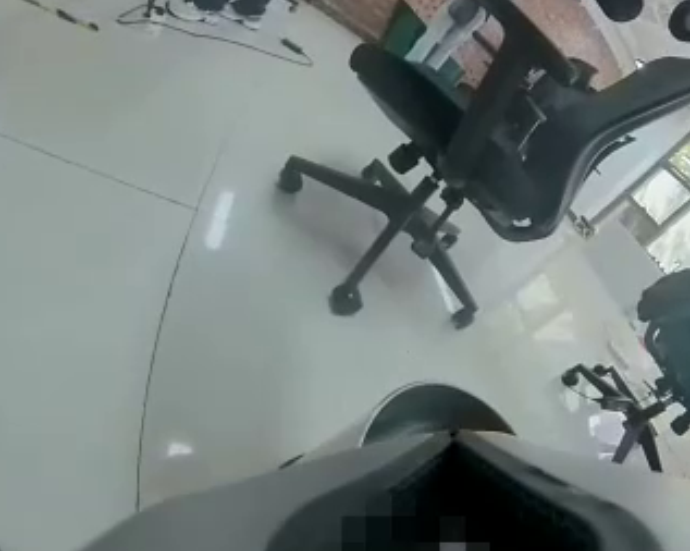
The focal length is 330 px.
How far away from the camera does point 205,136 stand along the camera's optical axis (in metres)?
0.87

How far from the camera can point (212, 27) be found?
136.9 centimetres

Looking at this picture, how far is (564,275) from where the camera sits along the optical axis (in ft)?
6.85

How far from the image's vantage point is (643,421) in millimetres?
828

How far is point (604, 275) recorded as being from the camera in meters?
3.06

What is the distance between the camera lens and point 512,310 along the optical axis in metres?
1.19

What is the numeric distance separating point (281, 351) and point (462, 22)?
3.06 metres

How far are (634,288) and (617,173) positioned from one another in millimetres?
2463

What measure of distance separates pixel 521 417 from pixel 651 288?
0.74 m

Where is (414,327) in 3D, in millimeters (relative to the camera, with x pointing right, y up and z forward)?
(170, -133, 817)

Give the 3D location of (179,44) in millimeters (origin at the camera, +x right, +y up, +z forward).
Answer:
(-666, 824, 1103)

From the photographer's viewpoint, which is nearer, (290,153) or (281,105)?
(290,153)

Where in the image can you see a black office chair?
(493,136)

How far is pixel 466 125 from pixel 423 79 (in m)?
0.13

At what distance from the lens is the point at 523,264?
1.65m

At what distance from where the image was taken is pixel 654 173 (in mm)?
3501

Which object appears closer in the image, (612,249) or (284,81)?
(284,81)

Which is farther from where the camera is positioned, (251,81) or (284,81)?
(284,81)
